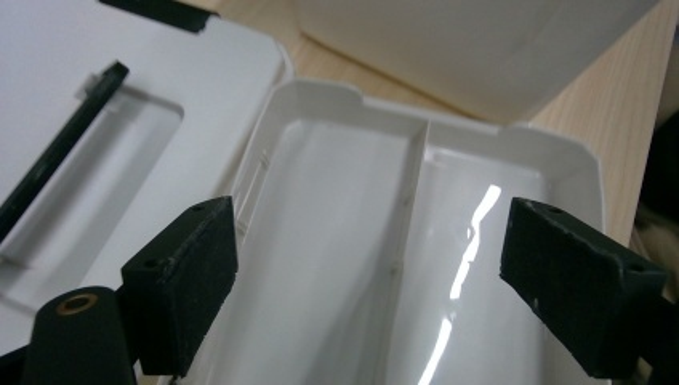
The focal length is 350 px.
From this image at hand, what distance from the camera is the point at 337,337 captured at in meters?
0.17

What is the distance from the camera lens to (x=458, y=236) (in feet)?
0.62

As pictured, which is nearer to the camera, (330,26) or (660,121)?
(330,26)

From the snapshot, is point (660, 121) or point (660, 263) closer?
point (660, 263)

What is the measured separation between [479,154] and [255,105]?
0.13 m

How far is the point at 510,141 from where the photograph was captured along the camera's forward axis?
19.2cm

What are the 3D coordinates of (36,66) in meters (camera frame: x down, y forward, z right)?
(-0.067, 0.185, -0.162)

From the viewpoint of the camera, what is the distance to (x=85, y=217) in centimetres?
16.5

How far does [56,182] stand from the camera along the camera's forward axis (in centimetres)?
16.5

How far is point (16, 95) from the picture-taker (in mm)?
178

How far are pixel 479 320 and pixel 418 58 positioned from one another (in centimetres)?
14.1

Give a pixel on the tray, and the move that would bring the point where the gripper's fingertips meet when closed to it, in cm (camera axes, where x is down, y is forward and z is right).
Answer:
[337,241], offset (1.8, 7.2, -1.1)

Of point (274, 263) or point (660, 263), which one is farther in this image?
point (660, 263)

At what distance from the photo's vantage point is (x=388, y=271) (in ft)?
0.59

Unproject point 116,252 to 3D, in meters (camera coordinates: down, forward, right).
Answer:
(0.026, 0.152, -0.098)

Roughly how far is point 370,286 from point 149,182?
4.68 inches

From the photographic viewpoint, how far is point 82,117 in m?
0.15

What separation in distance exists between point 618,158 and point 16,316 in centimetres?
32.2
